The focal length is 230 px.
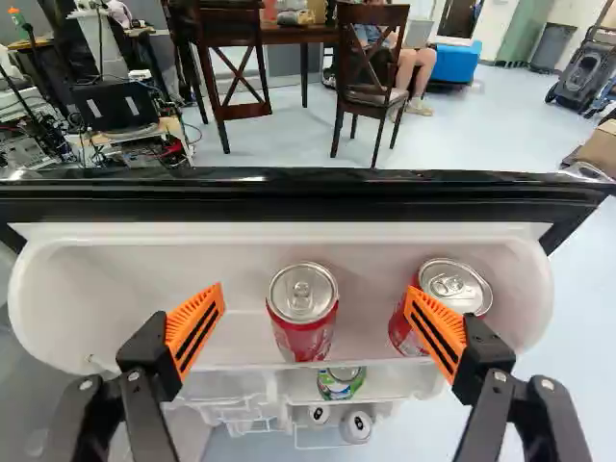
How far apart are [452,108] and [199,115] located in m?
2.973

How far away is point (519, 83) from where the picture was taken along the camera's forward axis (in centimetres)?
406.2

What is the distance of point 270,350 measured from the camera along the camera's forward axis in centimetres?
22.5

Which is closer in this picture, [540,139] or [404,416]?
[404,416]

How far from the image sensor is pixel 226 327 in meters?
0.238

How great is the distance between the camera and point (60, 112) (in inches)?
65.76

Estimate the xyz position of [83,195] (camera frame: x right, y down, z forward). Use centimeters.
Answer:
(-14.6, -2.8, 14.0)

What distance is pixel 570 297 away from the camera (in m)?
1.005

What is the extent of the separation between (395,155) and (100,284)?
2.046 metres

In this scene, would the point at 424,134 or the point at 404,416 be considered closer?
the point at 404,416

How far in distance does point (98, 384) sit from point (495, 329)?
26.6 centimetres

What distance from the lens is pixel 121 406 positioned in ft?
0.327

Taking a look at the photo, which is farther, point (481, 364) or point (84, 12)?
point (84, 12)

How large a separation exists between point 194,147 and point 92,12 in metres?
0.932

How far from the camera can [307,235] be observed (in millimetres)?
163

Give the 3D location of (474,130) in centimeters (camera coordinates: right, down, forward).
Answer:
(162.7, -113.6, 235.4)

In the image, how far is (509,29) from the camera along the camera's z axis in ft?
15.138
